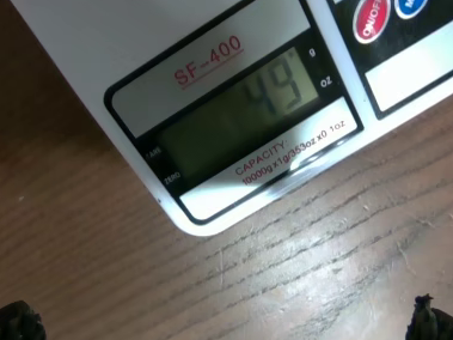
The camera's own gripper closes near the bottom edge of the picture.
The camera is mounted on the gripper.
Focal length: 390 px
remaining fingertip advance to the white rounded-rectangular digital scale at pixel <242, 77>?
Around 55 millimeters
Could you work out the full three-part move from my fingertips to the display at pixel <222, 128>?
Left: 1 millimeter, up: 35 millimeters, forward: 54 millimeters
Is the gripper pointing at the white rounded-rectangular digital scale tightly enough, meaning within 25 millimeters? Reply YES or NO.
NO
